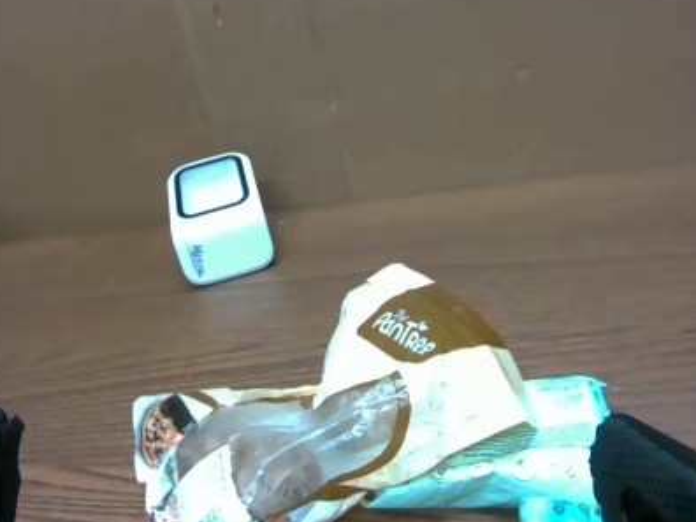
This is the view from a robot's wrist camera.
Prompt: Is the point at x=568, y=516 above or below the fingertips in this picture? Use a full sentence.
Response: The point at x=568, y=516 appears below the fingertips in the picture.

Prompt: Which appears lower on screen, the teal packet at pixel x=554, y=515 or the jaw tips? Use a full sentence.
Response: In the picture, the teal packet at pixel x=554, y=515 appears lower than the jaw tips.

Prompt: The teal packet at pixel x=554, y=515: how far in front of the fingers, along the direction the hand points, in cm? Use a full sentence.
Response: Counting only the direction the gripper points, the teal packet at pixel x=554, y=515 is ahead of the jaw tips by 9.7 centimeters.

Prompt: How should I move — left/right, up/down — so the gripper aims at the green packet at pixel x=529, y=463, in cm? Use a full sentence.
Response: The sideways and vertical offset from the gripper's axis to the green packet at pixel x=529, y=463 is 9.7 centimeters right and 13.7 centimeters down.

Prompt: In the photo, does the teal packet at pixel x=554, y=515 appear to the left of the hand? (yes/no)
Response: no

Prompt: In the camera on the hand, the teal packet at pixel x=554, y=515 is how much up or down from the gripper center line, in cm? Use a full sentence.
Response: The gripper's vertical error to the teal packet at pixel x=554, y=515, expressed in its own frame, is 13.9 centimeters down.

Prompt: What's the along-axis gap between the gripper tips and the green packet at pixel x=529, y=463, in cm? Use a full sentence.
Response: In the pointing direction, the distance still to close between the jaws and the green packet at pixel x=529, y=463 is 12.5 centimeters.

